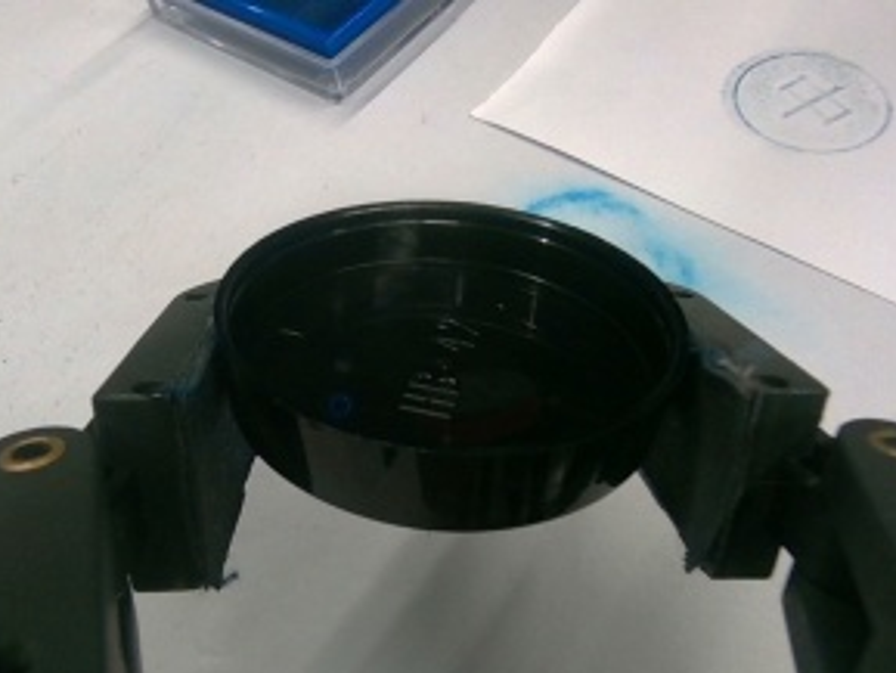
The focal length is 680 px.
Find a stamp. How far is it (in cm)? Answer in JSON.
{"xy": [813, 103], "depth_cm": 18.1}
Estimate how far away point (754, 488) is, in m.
0.062
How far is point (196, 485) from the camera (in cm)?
6.4
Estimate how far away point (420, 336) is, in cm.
9.0
